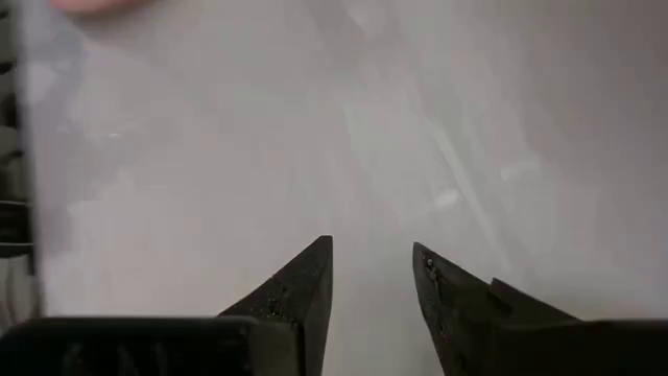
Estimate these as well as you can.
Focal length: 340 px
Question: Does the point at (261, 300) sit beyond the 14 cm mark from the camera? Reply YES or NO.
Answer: NO

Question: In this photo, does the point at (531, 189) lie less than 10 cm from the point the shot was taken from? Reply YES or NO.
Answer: NO

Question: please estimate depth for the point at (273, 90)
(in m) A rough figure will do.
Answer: 0.28 m

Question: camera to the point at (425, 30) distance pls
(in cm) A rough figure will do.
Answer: 26 cm

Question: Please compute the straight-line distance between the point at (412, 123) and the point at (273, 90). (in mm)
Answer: 118 mm

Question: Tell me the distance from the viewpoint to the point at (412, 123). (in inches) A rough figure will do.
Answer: 10 in

